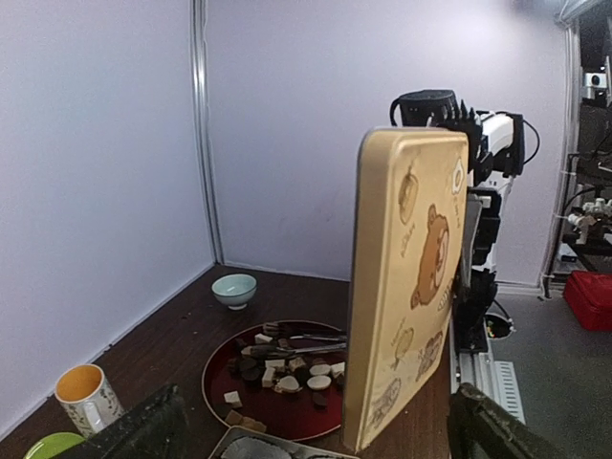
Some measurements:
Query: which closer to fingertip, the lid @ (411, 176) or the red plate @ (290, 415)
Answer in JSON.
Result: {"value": "lid"}
